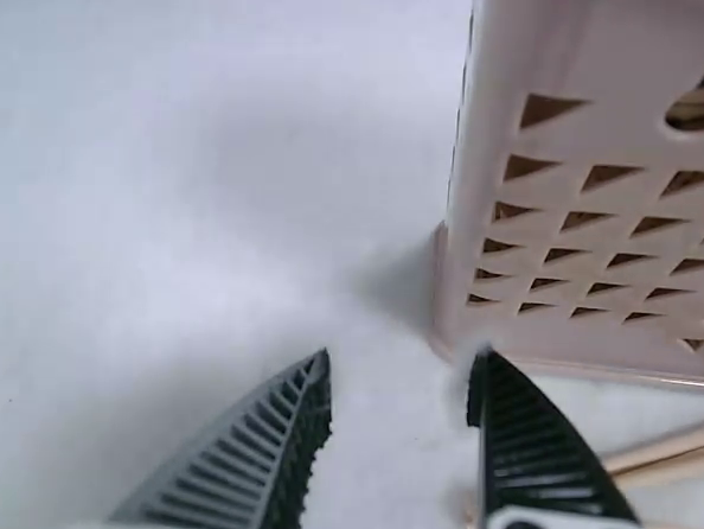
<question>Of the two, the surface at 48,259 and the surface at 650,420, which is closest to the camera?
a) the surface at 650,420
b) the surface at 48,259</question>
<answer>a) the surface at 650,420</answer>
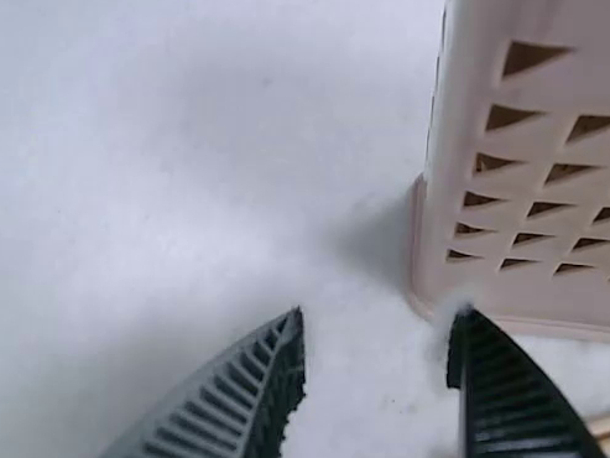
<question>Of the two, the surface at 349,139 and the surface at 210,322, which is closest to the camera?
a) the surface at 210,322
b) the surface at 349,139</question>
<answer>a) the surface at 210,322</answer>
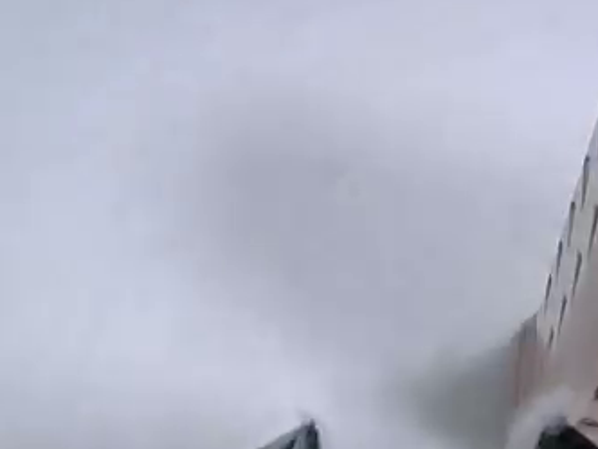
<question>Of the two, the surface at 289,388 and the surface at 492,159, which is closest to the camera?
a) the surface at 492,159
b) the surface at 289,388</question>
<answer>b) the surface at 289,388</answer>
